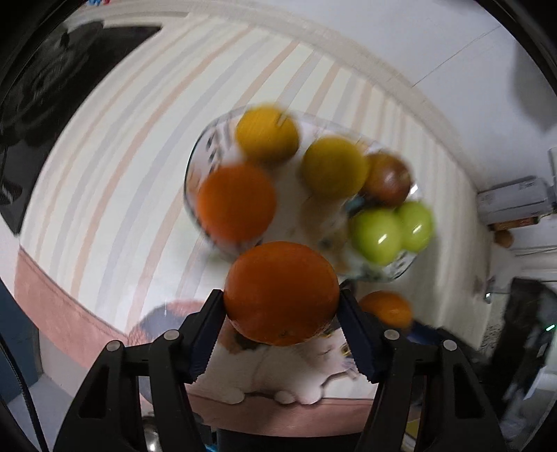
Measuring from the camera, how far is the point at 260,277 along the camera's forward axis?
0.095 m

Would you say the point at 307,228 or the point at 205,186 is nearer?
the point at 205,186

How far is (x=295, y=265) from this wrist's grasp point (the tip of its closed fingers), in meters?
0.040

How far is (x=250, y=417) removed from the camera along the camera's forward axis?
0.187 m

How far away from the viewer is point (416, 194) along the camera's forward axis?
0.266 meters

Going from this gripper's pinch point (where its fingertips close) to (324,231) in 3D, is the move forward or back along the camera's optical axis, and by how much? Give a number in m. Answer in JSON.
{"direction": "forward", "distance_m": 0.086}

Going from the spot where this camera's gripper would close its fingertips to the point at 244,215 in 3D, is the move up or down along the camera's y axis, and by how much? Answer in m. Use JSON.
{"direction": "up", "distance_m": 0.050}

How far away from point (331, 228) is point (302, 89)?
0.620ft

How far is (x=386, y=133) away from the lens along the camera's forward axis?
0.264m

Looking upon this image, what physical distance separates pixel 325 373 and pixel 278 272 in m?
0.199

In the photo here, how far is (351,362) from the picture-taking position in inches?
8.85

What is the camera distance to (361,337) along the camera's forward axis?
7.6cm

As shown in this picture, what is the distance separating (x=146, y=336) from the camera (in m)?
0.170

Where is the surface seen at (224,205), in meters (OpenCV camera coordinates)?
(-0.038, -0.021, 0.142)

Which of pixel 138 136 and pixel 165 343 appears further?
pixel 138 136

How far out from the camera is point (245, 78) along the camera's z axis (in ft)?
0.706

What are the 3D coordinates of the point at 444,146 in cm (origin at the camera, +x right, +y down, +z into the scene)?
(33.7, -18.3, 31.2)

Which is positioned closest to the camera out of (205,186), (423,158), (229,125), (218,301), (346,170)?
(218,301)

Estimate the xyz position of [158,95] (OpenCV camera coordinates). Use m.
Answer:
(-0.147, -0.171, 0.186)

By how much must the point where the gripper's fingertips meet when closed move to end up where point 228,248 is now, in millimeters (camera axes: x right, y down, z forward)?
(-43, -24, 45)

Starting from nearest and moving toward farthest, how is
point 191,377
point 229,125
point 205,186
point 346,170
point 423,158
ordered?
point 191,377, point 205,186, point 346,170, point 229,125, point 423,158

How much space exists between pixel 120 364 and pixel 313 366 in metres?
0.214

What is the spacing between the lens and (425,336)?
14.7 cm

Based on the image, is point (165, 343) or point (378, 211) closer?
point (165, 343)

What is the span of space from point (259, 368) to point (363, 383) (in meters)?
0.154

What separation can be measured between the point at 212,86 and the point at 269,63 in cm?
9.1

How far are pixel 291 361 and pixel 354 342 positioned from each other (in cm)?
15.4
